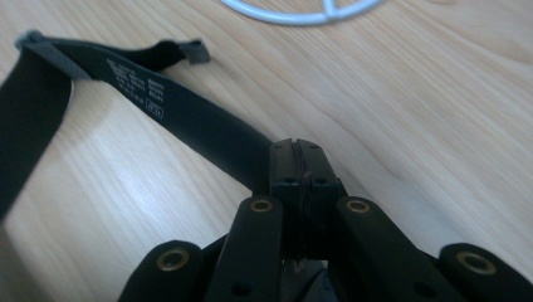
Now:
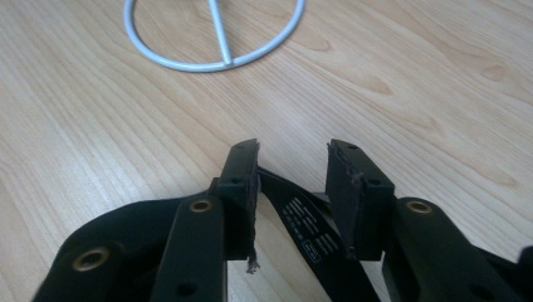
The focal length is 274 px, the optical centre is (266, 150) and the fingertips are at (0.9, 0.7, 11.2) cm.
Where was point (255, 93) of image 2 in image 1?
[362, 56]
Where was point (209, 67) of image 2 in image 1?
[302, 19]
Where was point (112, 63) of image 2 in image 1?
[177, 7]
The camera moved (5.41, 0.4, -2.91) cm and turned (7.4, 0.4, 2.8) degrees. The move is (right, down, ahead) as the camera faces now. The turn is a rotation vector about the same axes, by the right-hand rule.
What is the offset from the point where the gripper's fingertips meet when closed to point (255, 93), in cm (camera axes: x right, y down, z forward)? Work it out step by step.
Same point in image 1: (362, 56)
Lens distortion: small
Without the rotation = (362, 56) rotated by (-7.4, -0.4, -2.8) degrees = (353, 90)
Shift in x = 353 - 255 = 98 px
Pixels from centre = 353 - 266 = 87 px
Depth = (focal length * move right - pixels from centre * move ahead) / shift = (274 * 5.41 - 87 * (-2.91)) / 98 = (1482.34 - (-253.17)) / 98 = 1735.51 / 98 = 17.7 cm
Right of the camera = (x - centre x) * depth / focal length = (255 - 266) * 17.7 / 274 = -0.7 cm
Down from the camera = (y - centre y) * depth / focal length = (93 - 150) * 17.7 / 274 = -3.7 cm
Offset = (right, down, depth) - fingertips = (-0.7, -3.7, 17.7) - (0.9, 0.7, 11.2) = (-1.6, -4.4, 6.5) cm
Between the fingers? no
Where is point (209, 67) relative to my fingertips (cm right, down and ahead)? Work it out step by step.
Same point in image 1: (302, 19)
Lens distortion: small
Without the rotation = (302, 19) rotated by (-7.4, -0.4, -2.8) degrees = (293, 59)
Shift in x = 293 - 209 = 84 px
Pixels from centre = 293 - 266 = 27 px
Depth = (focal length * move right - pixels from centre * move ahead) / shift = (274 * 5.41 - 27 * (-2.91)) / 84 = (1482.34 - (-78.57)) / 84 = 1560.91 / 84 = 18.6 cm
Right of the camera = (x - centre x) * depth / focal length = (209 - 266) * 18.6 / 274 = -3.9 cm
Down from the camera = (y - centre y) * depth / focal length = (67 - 150) * 18.6 / 274 = -5.6 cm
Offset = (right, down, depth) - fingertips = (-3.9, -5.6, 18.6) - (0.9, 0.7, 11.2) = (-4.8, -6.3, 7.4) cm
Between the fingers? no
